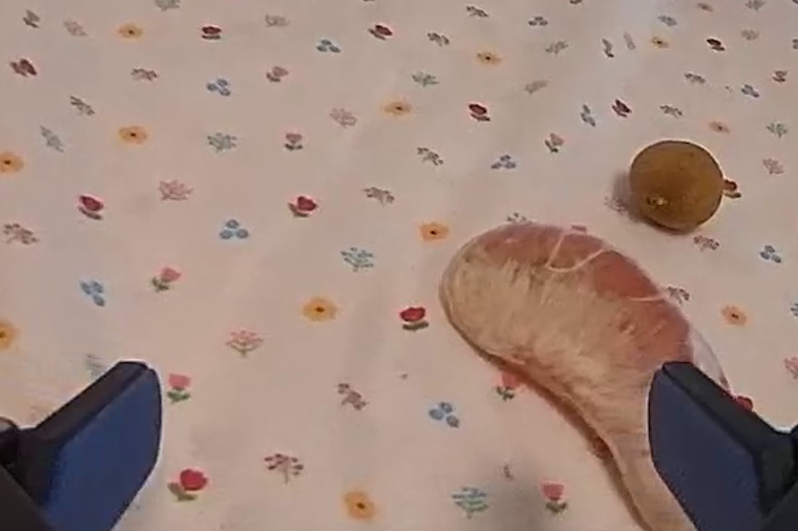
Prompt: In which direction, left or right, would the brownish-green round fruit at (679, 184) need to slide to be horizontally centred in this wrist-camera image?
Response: left

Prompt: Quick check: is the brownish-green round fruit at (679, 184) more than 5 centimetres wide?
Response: no

